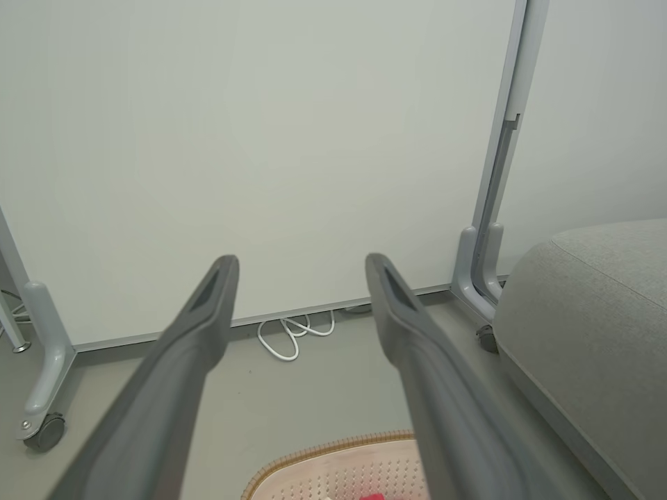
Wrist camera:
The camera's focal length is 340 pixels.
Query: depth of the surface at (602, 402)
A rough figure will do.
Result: 48 centimetres
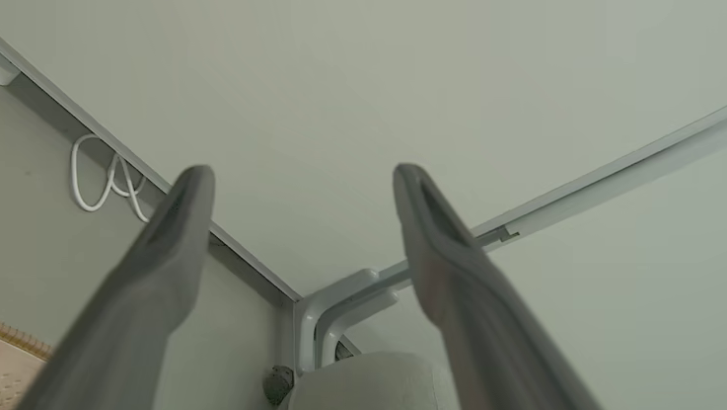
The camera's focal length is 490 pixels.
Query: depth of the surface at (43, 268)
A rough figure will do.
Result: 63 centimetres
